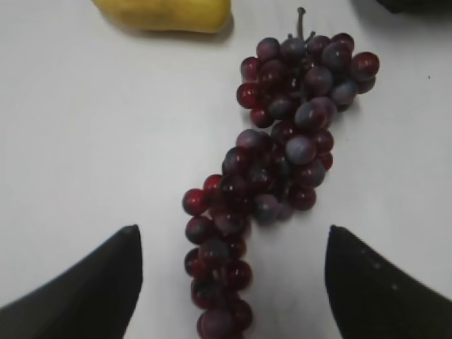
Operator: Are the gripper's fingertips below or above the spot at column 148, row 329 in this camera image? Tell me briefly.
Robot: In the camera image, the gripper's fingertips are above the spot at column 148, row 329.
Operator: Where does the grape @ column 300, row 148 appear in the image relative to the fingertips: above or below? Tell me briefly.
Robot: In the image, the grape @ column 300, row 148 is above the fingertips.
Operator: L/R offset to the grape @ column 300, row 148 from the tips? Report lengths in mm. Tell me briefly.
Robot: Measured left/right from the fingertips, the grape @ column 300, row 148 sits 48 millimeters to the right.
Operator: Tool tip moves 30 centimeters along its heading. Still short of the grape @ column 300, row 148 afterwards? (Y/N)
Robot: N
